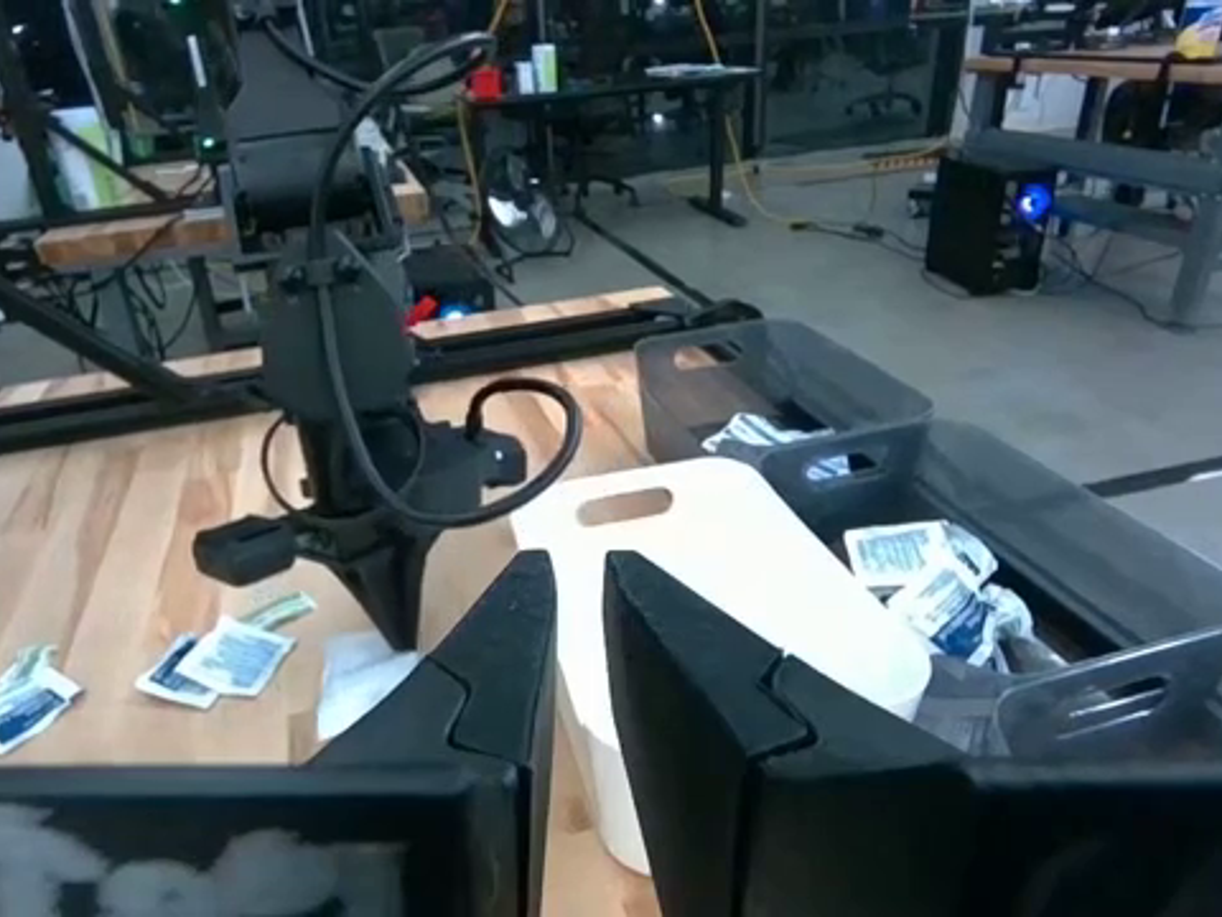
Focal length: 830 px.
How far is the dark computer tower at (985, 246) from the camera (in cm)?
290.8
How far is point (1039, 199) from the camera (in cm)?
288.2
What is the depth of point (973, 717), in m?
0.301
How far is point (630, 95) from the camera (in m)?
3.864
